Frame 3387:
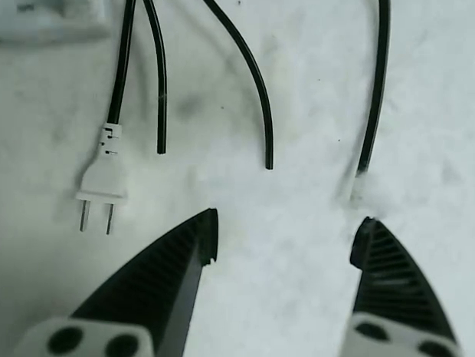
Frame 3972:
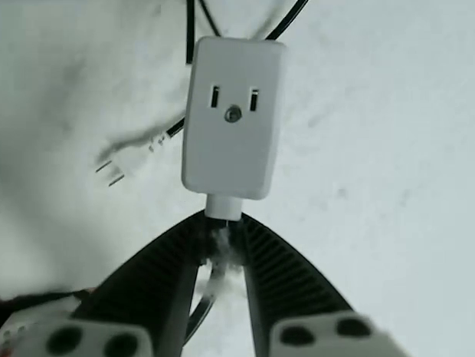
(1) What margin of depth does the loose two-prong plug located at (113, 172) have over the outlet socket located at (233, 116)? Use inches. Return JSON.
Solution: {"estimate_in": 4.9}
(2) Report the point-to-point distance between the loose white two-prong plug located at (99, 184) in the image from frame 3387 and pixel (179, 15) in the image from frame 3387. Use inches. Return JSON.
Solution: {"estimate_in": 3.6}
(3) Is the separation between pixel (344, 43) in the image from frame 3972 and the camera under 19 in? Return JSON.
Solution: {"estimate": true}
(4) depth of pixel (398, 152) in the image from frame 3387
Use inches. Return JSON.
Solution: {"estimate_in": 7.3}
